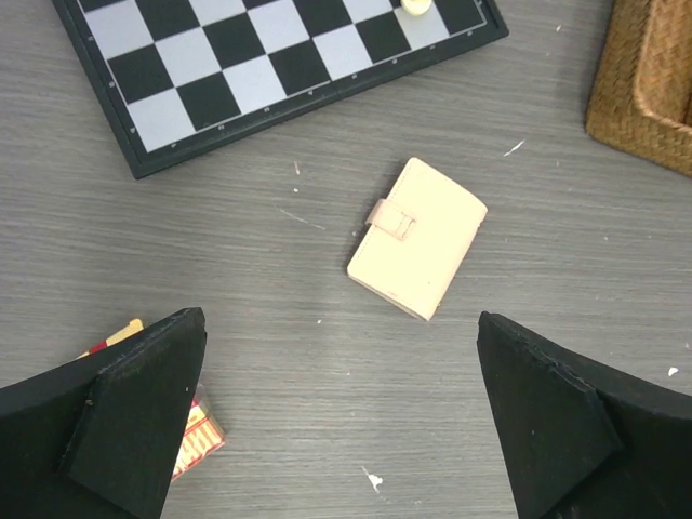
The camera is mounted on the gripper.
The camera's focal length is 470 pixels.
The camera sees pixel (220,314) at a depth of 34.3 cm.
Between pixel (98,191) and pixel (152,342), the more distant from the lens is pixel (98,191).
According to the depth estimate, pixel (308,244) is 36.0 cm from the camera.
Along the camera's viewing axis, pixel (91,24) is 32.6 cm out.
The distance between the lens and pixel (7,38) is 33.4 cm.
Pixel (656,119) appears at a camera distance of 35.6 cm.
